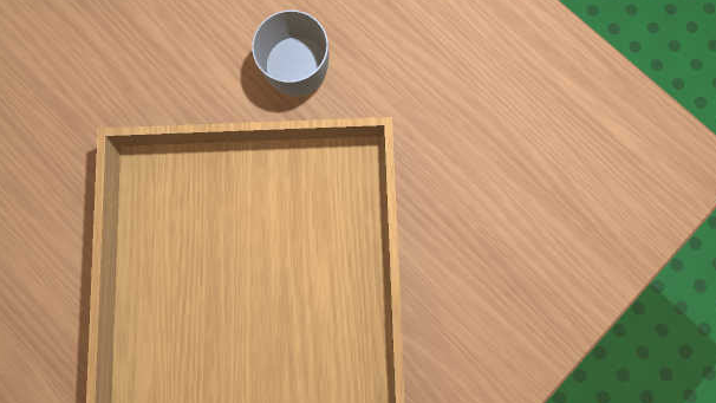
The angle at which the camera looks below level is 81 degrees.
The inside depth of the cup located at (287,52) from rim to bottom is 4 cm.
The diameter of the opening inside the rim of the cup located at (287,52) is 5 cm.
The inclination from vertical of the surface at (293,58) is 90 degrees.
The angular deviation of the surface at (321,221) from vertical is 90 degrees.
